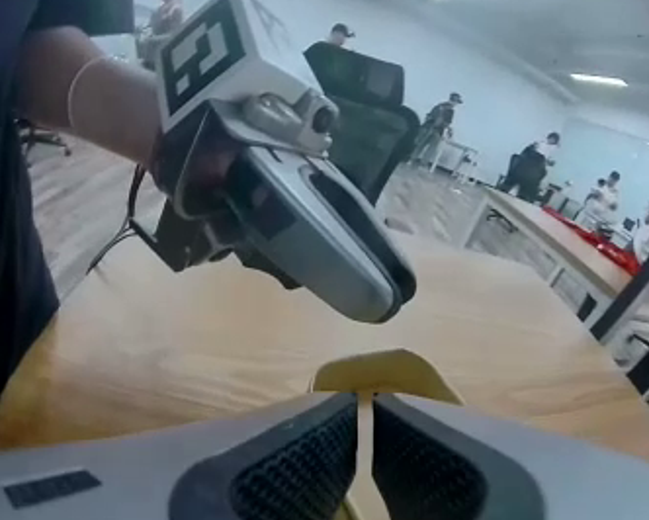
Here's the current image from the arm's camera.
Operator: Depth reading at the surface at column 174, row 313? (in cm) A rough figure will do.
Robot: about 28 cm
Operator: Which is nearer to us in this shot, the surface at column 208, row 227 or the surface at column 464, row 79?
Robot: the surface at column 208, row 227
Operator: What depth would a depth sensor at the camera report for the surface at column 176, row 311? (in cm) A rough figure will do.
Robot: about 29 cm
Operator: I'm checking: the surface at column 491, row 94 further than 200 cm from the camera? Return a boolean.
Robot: true
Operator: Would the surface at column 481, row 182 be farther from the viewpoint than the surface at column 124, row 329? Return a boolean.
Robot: true
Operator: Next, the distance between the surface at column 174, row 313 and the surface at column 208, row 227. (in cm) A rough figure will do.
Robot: about 15 cm
